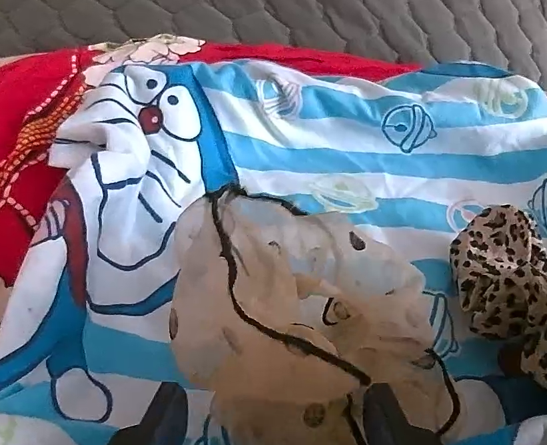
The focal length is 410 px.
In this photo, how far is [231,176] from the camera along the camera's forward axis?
231 mm

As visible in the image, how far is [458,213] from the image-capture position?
0.228 meters

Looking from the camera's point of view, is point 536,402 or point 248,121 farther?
point 248,121

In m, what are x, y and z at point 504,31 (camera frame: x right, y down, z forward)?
(0.301, -0.267, 0.445)

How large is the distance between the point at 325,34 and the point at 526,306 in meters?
0.396

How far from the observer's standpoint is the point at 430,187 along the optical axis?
0.241m

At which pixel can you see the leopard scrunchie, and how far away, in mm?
[506,269], 148 mm

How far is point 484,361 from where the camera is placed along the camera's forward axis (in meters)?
0.156

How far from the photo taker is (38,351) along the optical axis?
114 millimetres

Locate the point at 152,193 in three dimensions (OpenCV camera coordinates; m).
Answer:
(-0.062, -0.016, 0.205)

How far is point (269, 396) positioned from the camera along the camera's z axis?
0.107 meters

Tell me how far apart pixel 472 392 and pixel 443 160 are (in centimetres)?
15.6

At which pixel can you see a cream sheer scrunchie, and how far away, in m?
(286, 295), 0.118 m

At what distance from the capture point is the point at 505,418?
0.134m

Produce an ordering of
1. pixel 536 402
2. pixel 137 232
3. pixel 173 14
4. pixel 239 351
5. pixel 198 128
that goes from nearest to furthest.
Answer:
pixel 239 351 → pixel 536 402 → pixel 137 232 → pixel 198 128 → pixel 173 14

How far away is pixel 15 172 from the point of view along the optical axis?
0.203 metres

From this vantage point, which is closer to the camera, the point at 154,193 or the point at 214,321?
the point at 214,321

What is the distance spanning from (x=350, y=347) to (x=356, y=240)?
3.9 cm

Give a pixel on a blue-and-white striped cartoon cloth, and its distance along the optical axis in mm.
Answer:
(352, 149), 252 mm

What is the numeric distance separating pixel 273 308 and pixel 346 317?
2.5cm
